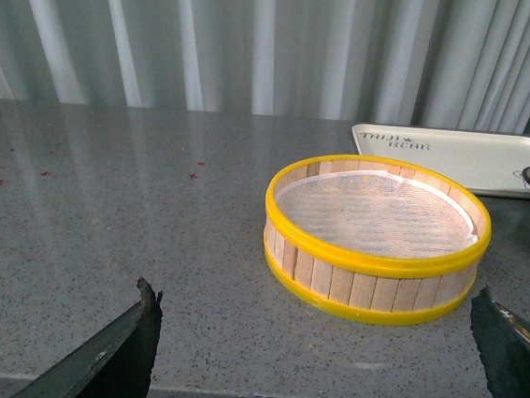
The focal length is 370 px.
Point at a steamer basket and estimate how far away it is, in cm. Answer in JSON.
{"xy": [359, 286], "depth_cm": 29.8}
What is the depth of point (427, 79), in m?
0.774
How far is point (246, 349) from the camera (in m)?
0.286
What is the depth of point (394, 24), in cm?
72.4
